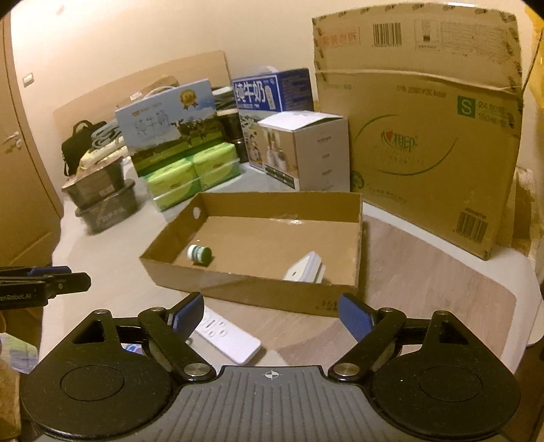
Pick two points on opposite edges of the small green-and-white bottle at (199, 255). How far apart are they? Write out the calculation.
True span: about 4.9 cm
Edge pixels: (186, 253), (213, 258)
Apparent span = sqrt((213 - 186)^2 + (258 - 253)^2) = 27 px
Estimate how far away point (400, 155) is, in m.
0.383
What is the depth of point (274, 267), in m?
0.408
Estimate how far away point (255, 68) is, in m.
1.425
